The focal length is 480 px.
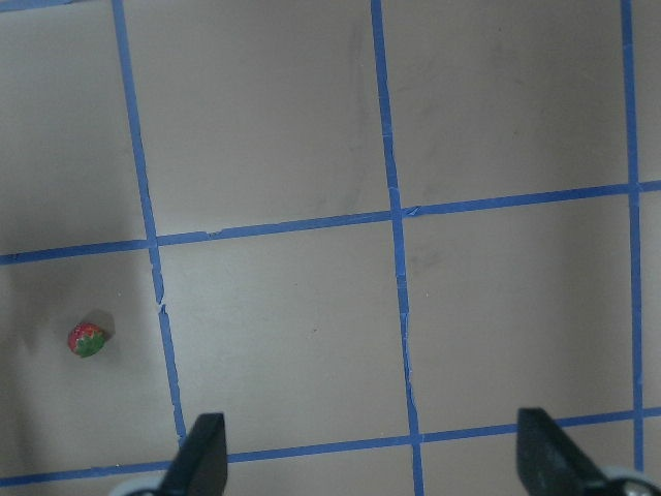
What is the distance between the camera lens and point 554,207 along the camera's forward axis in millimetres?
472

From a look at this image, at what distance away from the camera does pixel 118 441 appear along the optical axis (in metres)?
0.501

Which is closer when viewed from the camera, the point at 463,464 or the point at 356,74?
the point at 356,74

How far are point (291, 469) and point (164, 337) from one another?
0.193m

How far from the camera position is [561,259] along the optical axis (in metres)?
0.479

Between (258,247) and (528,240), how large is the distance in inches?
10.54

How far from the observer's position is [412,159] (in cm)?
46.6

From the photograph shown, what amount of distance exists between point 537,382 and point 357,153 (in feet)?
0.981

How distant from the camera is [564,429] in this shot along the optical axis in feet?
1.646

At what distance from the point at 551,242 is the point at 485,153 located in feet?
0.363

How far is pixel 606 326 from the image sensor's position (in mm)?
488

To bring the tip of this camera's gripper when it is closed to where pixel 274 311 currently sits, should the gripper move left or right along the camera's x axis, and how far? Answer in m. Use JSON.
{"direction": "left", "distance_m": 0.070}

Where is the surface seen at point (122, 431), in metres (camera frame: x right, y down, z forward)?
(-0.219, 0.190, 0.500)

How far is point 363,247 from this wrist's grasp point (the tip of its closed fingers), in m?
0.322

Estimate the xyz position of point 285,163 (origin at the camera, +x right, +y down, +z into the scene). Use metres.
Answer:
(-0.045, -0.083, 0.465)

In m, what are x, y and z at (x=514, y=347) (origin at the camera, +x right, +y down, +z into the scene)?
(0.187, 0.100, 0.490)

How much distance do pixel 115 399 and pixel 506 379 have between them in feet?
1.329

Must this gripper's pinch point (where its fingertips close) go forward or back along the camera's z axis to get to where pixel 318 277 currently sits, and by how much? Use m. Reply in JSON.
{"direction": "forward", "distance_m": 0.320}

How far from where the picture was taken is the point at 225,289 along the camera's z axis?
48.1 centimetres

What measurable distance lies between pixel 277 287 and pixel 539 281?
0.264m

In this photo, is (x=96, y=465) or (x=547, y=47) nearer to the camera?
(x=547, y=47)

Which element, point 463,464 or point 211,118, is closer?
point 211,118

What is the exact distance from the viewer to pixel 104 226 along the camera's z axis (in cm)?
47.2

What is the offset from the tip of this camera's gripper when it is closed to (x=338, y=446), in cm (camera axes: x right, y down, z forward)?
(-0.5, 14.9, 34.3)

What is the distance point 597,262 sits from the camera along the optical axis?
1.573 feet
